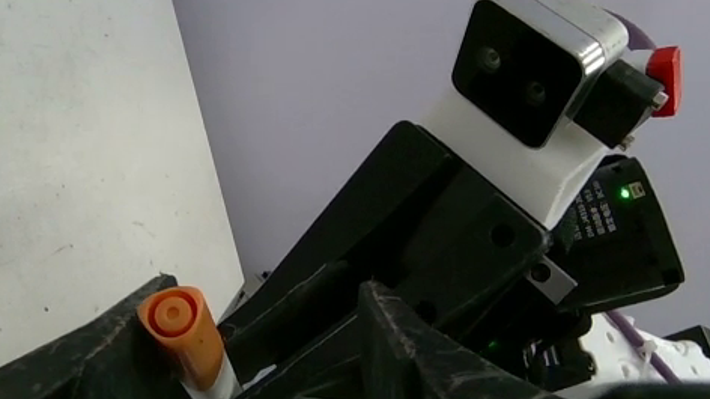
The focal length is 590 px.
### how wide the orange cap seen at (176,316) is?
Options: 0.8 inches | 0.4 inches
0.4 inches

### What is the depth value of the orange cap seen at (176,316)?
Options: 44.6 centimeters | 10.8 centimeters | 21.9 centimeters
10.8 centimeters

